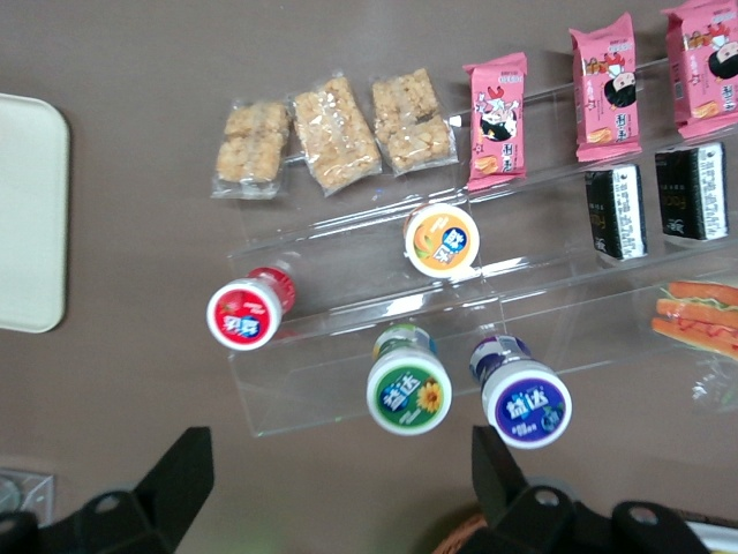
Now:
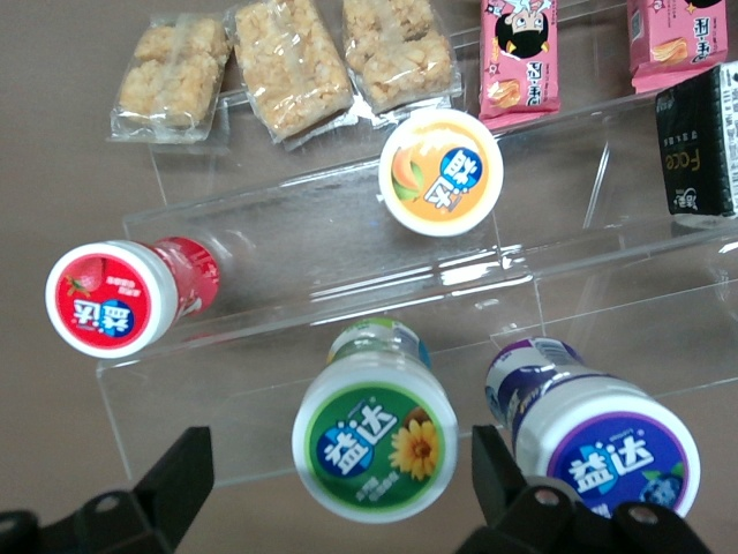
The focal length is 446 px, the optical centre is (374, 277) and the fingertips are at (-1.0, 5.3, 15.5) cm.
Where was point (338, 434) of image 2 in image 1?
[391, 390]
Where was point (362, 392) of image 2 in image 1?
[402, 370]
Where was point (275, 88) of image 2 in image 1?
[325, 156]
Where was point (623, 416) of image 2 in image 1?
[533, 380]
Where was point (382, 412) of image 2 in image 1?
[413, 379]
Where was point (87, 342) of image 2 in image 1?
[231, 341]
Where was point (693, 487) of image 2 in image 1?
[568, 415]
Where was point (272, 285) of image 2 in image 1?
[330, 297]
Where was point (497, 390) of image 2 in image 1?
[475, 367]
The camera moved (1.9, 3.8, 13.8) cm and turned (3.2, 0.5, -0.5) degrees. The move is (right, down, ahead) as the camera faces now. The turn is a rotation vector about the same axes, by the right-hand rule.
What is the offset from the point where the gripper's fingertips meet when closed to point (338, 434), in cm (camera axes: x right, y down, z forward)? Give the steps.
Same point in image 1: (391, 390)
Lens distortion: small
With the camera's turn undone = (391, 390) rotated by (-3.2, -0.5, 0.5) degrees = (386, 417)
Shift in x = 386 - 338 = 48 px
Pixels from centre = 386 - 374 = 12 px
Depth = (focal length · move right - pixels from centre · move ahead) / shift = (446 · 1.9 - 12 · 13.8) / 48 = (847.4 - 165.6) / 48 = 681.8 / 48 = 14.2 cm
Right of the camera = (x - centre x) · depth / focal length = (338 - 374) · 14.2 / 446 = -1.1 cm
Down from the camera = (y - centre y) · depth / focal length = (434 - 277) · 14.2 / 446 = 5.0 cm
From the fingertips = (right, down, depth) - fingertips = (-1.1, 5.0, 14.2) - (-1.0, 5.3, 15.5) = (-0.1, -0.3, -1.3) cm
Between the fingers? yes
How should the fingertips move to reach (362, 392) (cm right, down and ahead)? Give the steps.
Same point in image 1: (402, 370)
Lens distortion: small
With the camera's turn undone = (402, 370) rotated by (-3.2, -0.5, 0.5) degrees = (398, 397)
Shift in x = 398 - 362 = 36 px
Pixels from centre = 398 - 374 = 24 px
Depth = (focal length · move right - pixels from centre · move ahead) / shift = (446 · 1.9 - 24 · 13.8) / 36 = (847.4 - 331.2) / 36 = 516.2 / 36 = 14.3 cm
Right of the camera = (x - centre x) · depth / focal length = (362 - 374) · 14.3 / 446 = -0.4 cm
Down from the camera = (y - centre y) · depth / focal length = (392 - 277) · 14.3 / 446 = 3.7 cm
From the fingertips = (right, down, depth) - fingertips = (-0.4, 3.7, 14.3) - (-1.0, 5.3, 15.5) = (0.6, -1.6, -1.2) cm
Between the fingers? maybe
